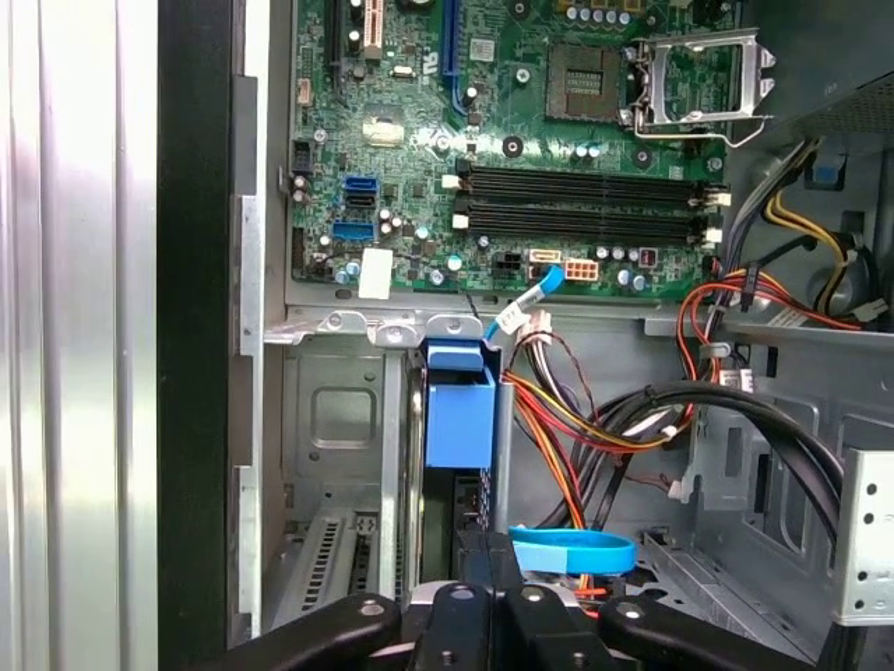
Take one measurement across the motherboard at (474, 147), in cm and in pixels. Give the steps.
True size ~ 24.2 cm
Edges: (291, 146), (724, 150)
Size in pixels = sqrt((724 - 291)**2 + (150 - 146)**2) = 433 px
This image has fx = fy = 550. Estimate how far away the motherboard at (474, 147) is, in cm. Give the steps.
Depth = focal length * true size / size in pixels = 550 * 24.2 / 433 = 30.7 cm
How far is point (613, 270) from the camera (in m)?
0.315
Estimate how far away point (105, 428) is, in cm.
14.7
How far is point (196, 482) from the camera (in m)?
0.151
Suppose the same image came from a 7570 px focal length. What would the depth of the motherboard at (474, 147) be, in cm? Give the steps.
Depth = focal length * true size / size in pixels = 7570 * 24.2 / 433 = 423.1 cm
